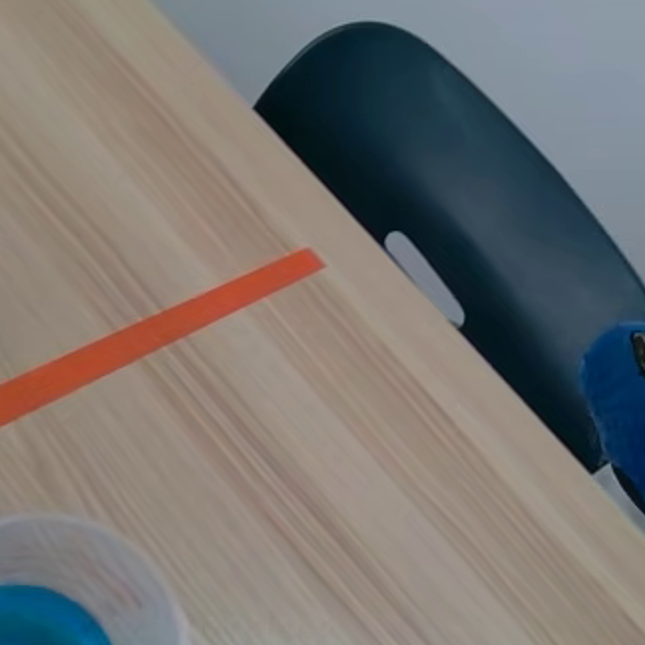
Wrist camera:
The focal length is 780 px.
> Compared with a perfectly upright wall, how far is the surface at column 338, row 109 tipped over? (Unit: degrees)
25
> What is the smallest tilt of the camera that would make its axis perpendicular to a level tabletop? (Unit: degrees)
48
